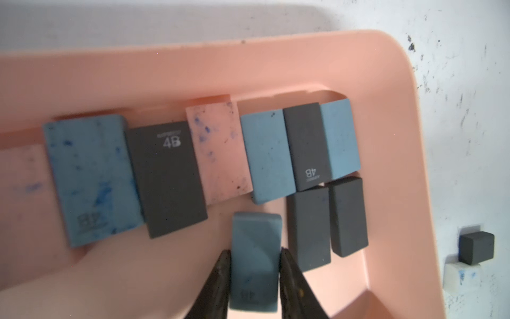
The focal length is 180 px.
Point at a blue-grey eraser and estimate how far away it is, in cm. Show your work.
Position in the image: (264, 132)
Edges: (247, 160), (289, 153)
Apparent span = √((289 − 247)² + (160 − 153)²) = 43 px
Actual span ≈ 2.4 cm
Distance = focal length × actual span ÷ apparent span = 180 × 2.4 ÷ 43 = 10.0 cm
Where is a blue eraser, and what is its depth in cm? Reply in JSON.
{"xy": [85, 142], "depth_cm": 6.9}
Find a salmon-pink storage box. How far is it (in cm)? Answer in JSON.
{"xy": [135, 277], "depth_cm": 8.2}
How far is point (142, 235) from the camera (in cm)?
8.3
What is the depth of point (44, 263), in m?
0.065
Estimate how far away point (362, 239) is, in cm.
12.0
